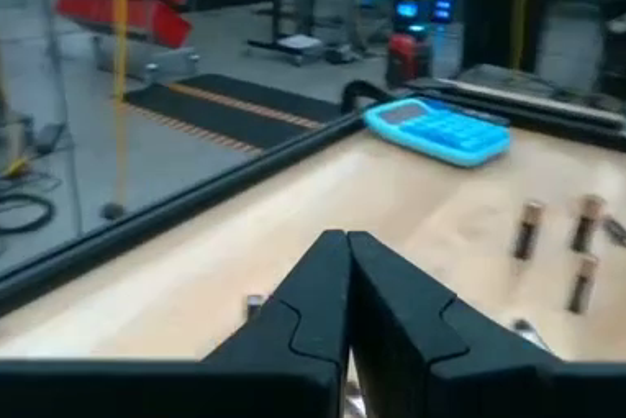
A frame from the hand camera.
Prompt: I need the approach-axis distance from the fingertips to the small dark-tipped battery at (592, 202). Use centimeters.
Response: 30.8 cm

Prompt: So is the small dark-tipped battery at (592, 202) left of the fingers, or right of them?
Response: right

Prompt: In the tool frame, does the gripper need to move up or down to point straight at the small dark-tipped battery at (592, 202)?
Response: down

